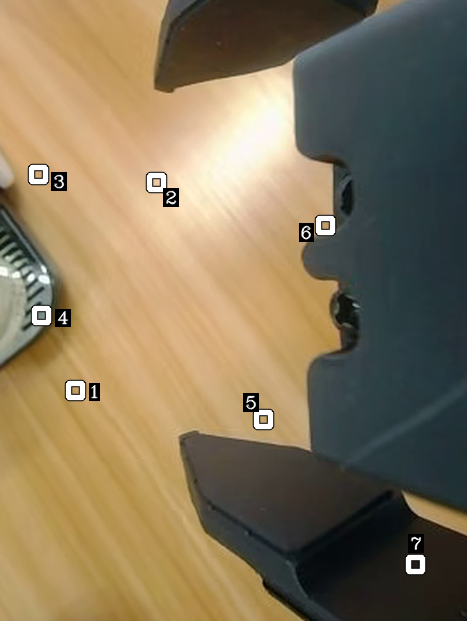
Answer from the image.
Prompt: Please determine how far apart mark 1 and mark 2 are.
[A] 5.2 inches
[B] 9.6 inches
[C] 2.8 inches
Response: [A]

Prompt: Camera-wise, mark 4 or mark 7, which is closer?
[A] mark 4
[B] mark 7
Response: [B]

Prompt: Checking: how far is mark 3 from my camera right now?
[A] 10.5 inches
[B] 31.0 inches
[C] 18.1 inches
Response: [A]

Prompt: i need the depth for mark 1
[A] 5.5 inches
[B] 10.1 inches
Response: [B]

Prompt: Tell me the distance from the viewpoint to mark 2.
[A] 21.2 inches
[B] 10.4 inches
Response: [B]

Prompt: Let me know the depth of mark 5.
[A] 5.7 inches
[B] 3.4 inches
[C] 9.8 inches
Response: [C]

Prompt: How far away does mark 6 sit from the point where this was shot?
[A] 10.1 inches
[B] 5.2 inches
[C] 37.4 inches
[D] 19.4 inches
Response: [A]

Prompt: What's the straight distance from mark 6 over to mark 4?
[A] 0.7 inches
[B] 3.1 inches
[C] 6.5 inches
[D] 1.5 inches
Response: [C]

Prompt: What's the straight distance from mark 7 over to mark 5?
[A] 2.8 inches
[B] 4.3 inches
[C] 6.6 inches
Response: [C]

